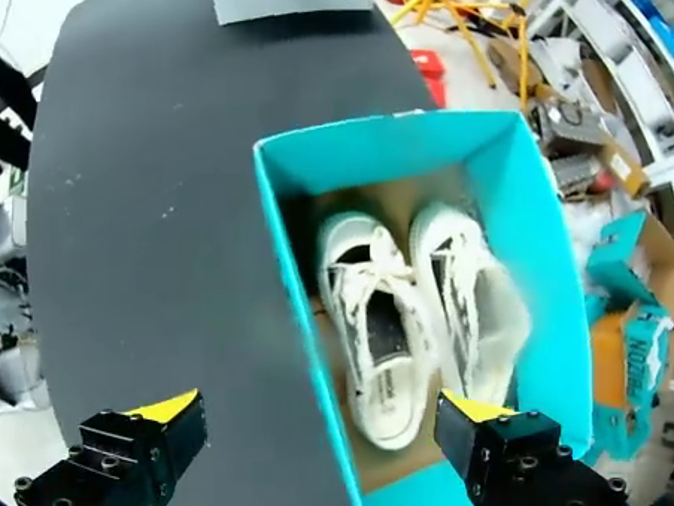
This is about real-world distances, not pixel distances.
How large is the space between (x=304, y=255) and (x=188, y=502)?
36.5 cm

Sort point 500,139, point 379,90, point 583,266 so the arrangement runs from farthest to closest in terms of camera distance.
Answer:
point 583,266 > point 379,90 > point 500,139

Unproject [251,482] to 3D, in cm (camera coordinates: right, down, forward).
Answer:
(-10.6, 28.3, 30.5)

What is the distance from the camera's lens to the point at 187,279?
0.342 metres

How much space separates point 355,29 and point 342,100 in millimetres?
191

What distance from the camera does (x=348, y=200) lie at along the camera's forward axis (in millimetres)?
391

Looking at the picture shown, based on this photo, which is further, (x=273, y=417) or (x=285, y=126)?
(x=285, y=126)

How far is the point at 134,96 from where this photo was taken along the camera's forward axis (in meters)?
0.375

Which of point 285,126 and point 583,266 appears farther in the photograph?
point 583,266

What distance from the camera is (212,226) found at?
36.0cm

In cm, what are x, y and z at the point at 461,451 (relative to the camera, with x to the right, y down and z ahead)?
(4.3, 6.5, 8.5)

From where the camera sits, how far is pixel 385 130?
0.269 metres

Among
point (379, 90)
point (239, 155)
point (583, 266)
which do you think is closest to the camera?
point (239, 155)

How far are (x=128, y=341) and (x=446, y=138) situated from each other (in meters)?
0.437

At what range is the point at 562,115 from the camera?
114.5cm

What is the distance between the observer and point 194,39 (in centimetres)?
41.3

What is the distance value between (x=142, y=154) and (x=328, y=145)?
278 mm

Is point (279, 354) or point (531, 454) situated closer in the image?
point (531, 454)

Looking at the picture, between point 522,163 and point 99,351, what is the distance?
0.559 metres

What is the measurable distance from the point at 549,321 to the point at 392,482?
285mm

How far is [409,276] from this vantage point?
30.3 centimetres

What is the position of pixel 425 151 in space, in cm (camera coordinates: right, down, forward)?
(10.1, -11.7, 33.8)

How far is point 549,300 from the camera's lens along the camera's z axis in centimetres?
30.3
